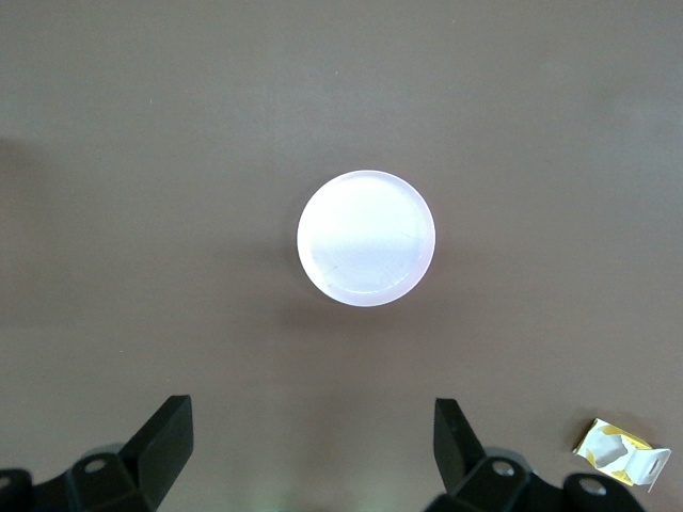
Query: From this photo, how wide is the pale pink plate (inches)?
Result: Something like 7.3 inches.
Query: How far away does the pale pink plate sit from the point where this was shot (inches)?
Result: Looks like 22.3 inches.
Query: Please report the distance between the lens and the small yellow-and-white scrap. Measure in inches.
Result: It's 24.8 inches away.
